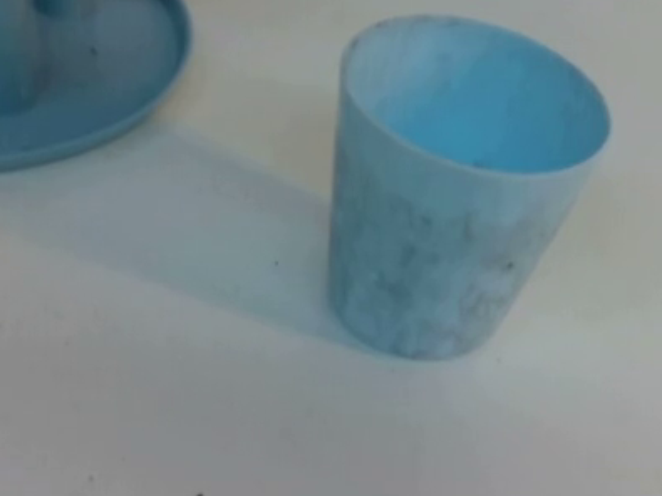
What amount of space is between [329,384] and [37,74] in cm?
18.0

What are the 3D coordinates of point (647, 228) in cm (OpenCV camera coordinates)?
(12.9, -0.8, 40.9)

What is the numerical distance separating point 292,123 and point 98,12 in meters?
0.10

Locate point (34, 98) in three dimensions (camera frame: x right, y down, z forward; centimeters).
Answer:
(-11.0, -5.6, 39.1)

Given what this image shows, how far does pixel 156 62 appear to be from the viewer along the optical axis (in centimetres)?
42.6

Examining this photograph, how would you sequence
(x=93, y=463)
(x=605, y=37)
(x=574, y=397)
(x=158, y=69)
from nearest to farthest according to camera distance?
1. (x=93, y=463)
2. (x=574, y=397)
3. (x=158, y=69)
4. (x=605, y=37)

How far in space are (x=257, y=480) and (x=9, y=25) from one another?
0.615ft

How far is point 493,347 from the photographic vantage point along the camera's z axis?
0.34 metres

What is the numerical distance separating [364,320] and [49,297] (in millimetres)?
98

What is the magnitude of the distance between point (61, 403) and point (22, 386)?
1.2 cm

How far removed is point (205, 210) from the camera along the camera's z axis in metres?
0.37

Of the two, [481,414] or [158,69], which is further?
[158,69]

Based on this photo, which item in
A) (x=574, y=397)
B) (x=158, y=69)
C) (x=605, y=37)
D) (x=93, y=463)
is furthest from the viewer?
(x=605, y=37)

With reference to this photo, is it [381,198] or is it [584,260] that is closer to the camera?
[381,198]

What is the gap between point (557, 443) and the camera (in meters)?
0.32

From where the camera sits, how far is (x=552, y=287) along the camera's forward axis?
370 millimetres

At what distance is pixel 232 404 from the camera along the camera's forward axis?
303 mm

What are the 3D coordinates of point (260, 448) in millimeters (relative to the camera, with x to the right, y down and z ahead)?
(-20, 58, 294)

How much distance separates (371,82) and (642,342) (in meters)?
0.14

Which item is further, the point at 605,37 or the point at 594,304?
the point at 605,37

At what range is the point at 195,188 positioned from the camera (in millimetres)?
374

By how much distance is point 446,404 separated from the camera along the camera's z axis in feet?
1.04

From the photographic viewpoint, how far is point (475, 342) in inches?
13.11
